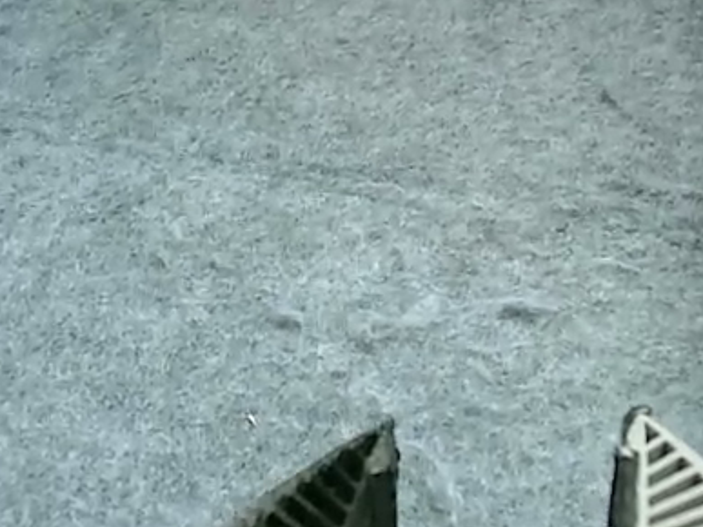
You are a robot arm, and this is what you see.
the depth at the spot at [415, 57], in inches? The depth is 9.7 inches.
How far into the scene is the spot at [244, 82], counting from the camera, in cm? Depth: 26.0 centimeters.
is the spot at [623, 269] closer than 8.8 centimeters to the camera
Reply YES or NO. NO
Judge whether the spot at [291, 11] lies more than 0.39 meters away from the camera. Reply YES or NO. NO
